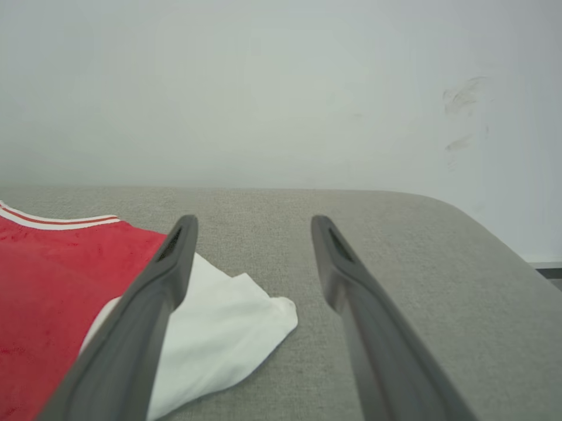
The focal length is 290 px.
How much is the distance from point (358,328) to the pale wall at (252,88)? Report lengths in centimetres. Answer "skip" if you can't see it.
47.5 centimeters

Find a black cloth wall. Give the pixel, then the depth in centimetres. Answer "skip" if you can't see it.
skip

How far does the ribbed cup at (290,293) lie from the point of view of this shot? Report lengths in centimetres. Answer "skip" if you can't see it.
skip

